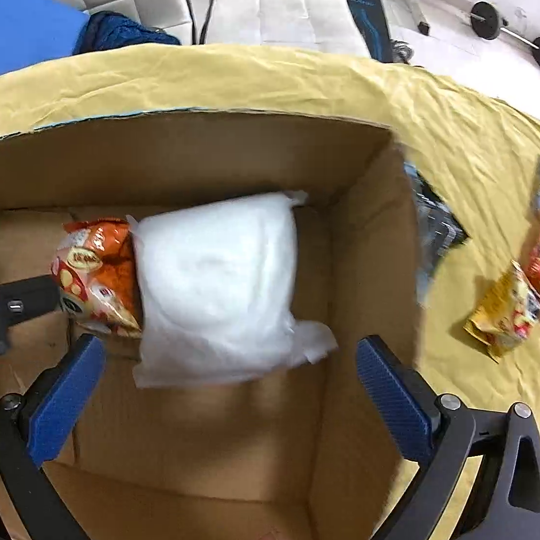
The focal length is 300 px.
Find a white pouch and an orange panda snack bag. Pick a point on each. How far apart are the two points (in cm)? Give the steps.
White pouch: at (217, 268), depth ≈ 14.1 cm
Orange panda snack bag: at (92, 268), depth ≈ 15.7 cm
Difference in the image plane ≈ 7.1 cm
Depth difference = 15.7 - 14.1 = 1.6 cm
Total distance = √(difference in the image plane² + depth difference²) = √(7.1² + 1.6²) = 7.3 cm
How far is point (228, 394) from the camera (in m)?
0.186
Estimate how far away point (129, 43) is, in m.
0.544
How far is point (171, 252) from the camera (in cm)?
14.5
